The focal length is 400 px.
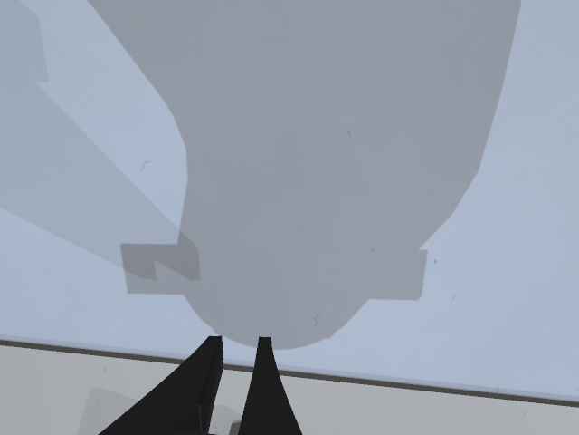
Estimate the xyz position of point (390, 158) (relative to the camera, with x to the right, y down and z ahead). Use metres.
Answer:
(0.031, -0.018, 0.121)

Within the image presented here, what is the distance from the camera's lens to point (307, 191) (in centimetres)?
12.6

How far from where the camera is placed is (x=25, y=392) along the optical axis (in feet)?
0.51

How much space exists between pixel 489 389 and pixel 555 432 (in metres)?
0.03

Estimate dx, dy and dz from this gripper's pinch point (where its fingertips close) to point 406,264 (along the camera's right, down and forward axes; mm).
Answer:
(55, -27, 7)

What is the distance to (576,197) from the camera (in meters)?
0.12

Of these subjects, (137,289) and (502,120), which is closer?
(502,120)

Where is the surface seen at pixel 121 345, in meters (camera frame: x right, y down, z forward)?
(-0.063, 0.048, 0.149)

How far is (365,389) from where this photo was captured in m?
0.15

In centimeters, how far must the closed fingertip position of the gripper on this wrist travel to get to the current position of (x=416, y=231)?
6.9

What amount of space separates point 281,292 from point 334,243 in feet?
0.09

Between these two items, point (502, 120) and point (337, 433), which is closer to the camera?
point (502, 120)

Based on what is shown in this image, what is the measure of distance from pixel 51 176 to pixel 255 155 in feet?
0.22

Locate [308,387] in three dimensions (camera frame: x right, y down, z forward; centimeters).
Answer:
(0.7, 6.4, 15.0)

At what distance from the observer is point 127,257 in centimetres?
13.6

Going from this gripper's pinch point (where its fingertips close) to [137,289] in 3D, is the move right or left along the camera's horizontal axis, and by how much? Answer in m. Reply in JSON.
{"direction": "left", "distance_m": 0.038}

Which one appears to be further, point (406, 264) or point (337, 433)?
point (337, 433)

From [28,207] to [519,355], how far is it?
0.18m

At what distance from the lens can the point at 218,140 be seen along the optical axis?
121 mm

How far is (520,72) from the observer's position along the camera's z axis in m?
0.11

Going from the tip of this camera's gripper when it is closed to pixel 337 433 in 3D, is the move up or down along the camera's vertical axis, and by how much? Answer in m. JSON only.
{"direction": "down", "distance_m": 0.043}

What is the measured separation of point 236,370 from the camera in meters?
0.15

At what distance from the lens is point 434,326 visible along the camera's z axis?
0.14 m

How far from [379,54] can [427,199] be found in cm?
4.6

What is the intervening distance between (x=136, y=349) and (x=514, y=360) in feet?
0.46
